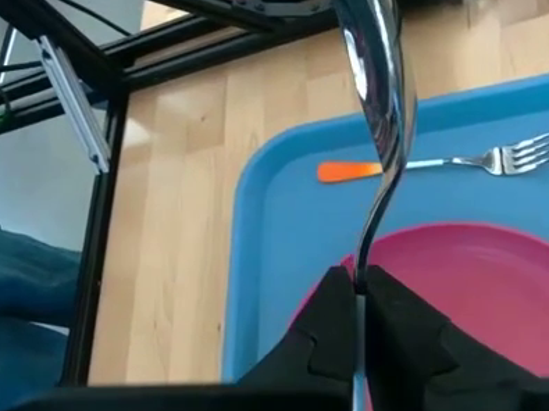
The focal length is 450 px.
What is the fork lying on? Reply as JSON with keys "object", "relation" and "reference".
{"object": "fork", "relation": "on", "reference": "blue tray"}
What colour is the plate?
The plate is pink.
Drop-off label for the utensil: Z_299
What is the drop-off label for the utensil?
The drop-off label is Z_299.
How far do you reckon the spoon located at (370,90) is from the spot at pixel (434,339)?
roughly 4.8 cm
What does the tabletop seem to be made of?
Light wood
